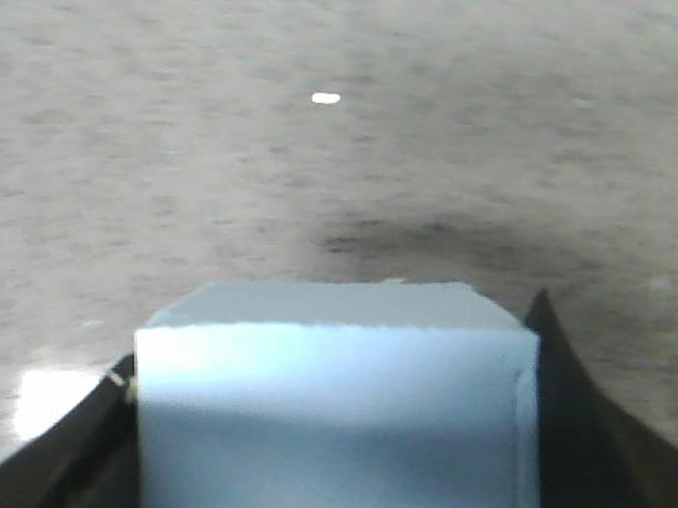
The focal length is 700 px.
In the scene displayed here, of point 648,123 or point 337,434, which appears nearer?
point 337,434

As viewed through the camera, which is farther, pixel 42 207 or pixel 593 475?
pixel 42 207

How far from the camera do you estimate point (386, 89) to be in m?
0.226

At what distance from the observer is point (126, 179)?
0.744 ft

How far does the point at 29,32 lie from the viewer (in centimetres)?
23.0

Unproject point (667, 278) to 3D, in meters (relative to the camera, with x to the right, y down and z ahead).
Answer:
(0.101, 0.007, 0.221)

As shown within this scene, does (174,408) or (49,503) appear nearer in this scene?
(49,503)

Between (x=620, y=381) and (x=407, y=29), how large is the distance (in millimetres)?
128

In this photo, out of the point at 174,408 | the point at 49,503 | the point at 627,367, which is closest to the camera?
the point at 49,503

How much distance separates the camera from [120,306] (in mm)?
225

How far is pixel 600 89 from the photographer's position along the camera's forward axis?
0.224 metres

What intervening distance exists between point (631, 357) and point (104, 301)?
16.5cm

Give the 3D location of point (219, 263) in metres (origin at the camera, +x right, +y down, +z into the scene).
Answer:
(-0.038, 0.003, 0.224)

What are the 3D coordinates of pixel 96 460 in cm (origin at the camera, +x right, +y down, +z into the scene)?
(-2.9, 2.5, 8.6)

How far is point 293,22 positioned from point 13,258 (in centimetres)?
11.9

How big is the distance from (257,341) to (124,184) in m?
0.139

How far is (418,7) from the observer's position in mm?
227

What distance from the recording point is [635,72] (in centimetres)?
22.4

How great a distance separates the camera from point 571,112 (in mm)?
224

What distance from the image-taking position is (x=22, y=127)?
9.00 inches

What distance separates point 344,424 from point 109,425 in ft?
0.112

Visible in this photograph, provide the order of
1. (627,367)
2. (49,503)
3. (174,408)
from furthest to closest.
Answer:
(627,367), (174,408), (49,503)

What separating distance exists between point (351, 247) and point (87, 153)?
0.302 ft
